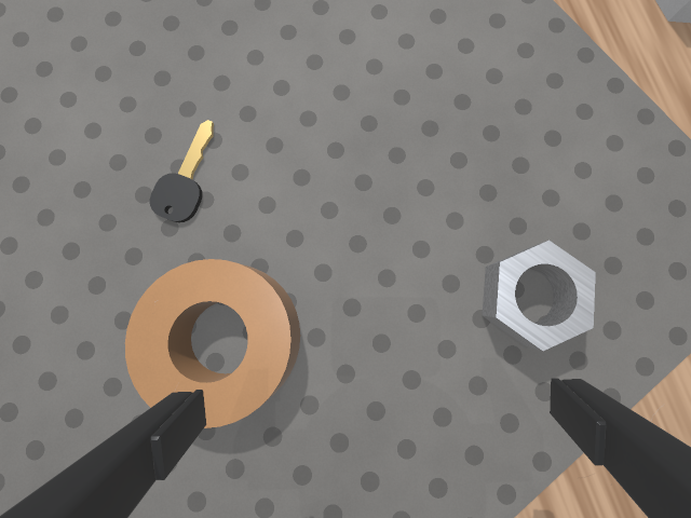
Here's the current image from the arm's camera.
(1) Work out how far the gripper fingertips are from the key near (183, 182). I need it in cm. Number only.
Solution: 14.0
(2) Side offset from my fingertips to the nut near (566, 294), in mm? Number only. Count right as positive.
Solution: +81
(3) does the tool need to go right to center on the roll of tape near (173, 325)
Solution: no
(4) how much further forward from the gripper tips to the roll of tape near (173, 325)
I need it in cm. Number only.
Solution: 5.9
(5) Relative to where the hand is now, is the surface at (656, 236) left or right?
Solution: right
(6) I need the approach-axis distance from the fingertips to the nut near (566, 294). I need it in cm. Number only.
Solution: 6.7
